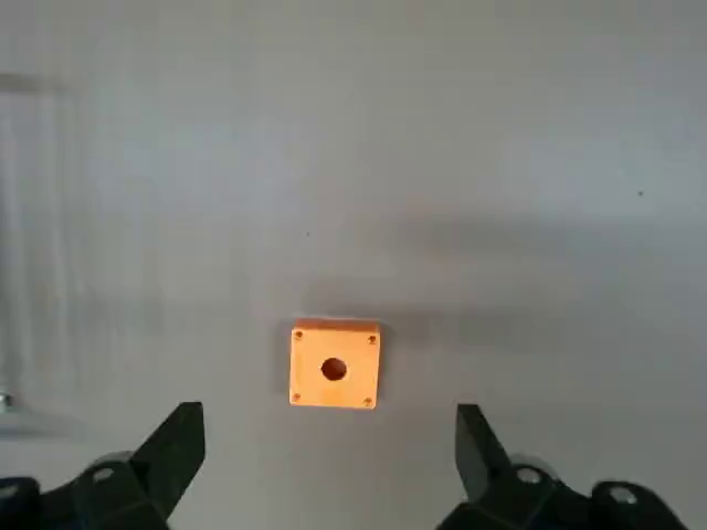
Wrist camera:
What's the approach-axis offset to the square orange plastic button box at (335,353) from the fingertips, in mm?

Approx. 212 mm.

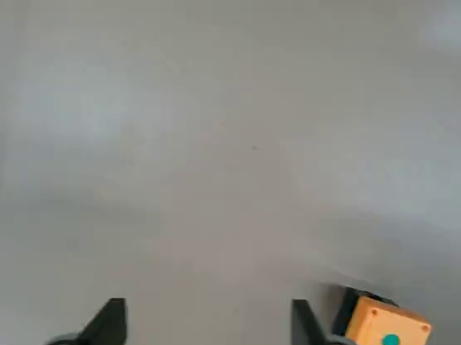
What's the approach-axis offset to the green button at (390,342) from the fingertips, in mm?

Approx. 211 mm.

